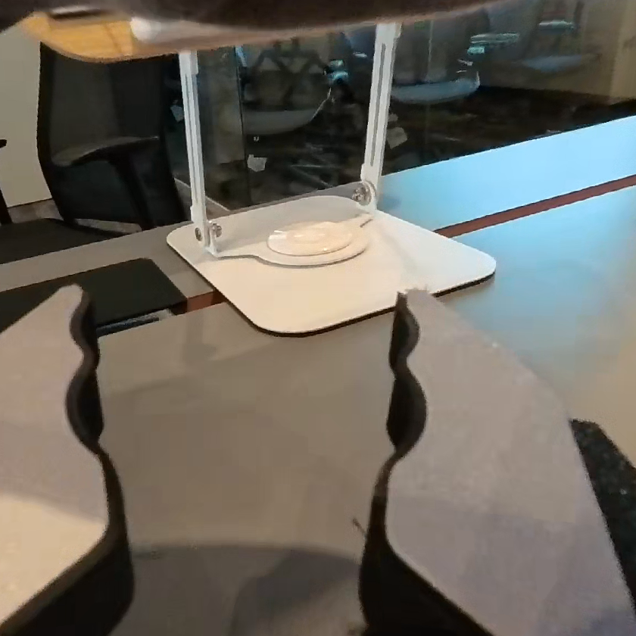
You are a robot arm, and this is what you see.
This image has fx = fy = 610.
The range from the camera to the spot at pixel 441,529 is 8 cm.
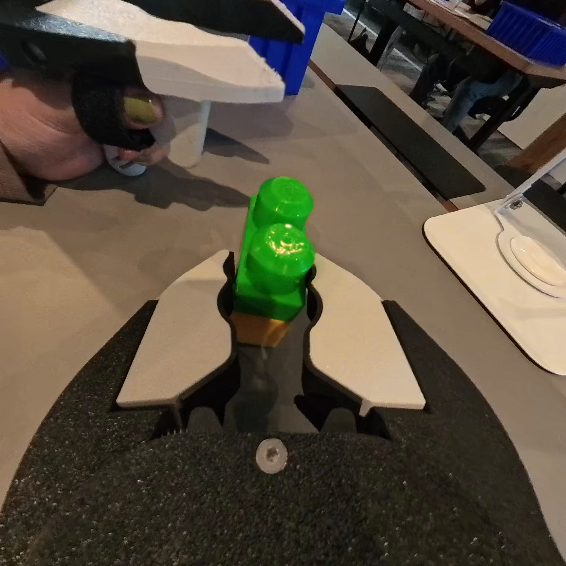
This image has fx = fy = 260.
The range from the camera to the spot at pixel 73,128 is 13 cm.
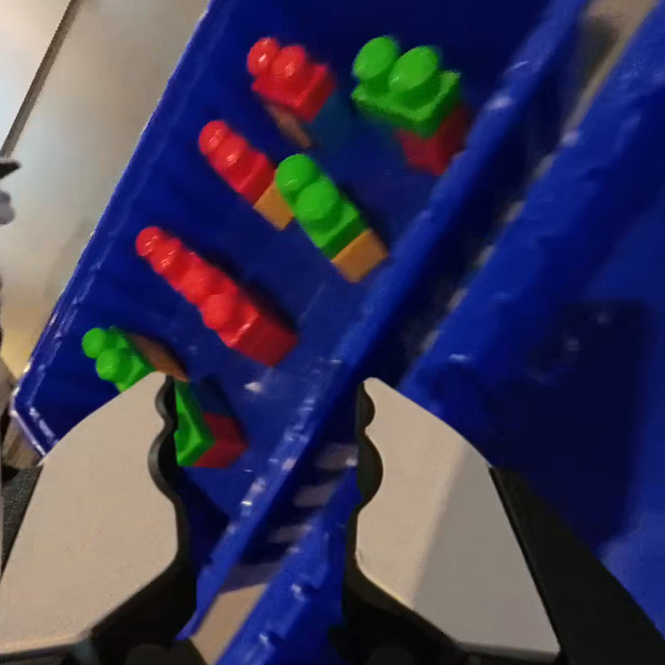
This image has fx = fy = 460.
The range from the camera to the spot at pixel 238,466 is 35 cm.
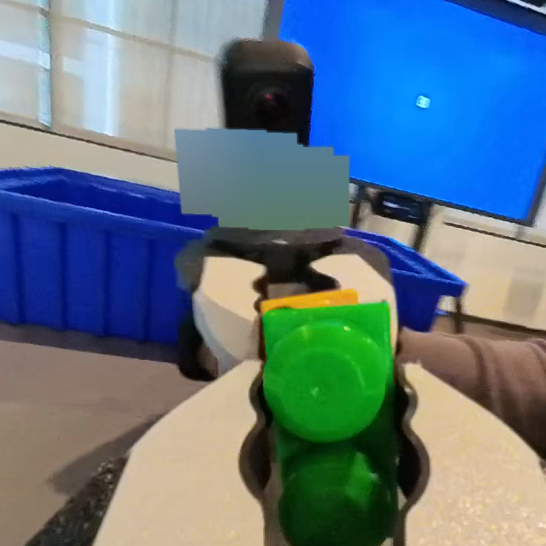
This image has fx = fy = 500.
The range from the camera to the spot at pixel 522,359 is 36 cm.
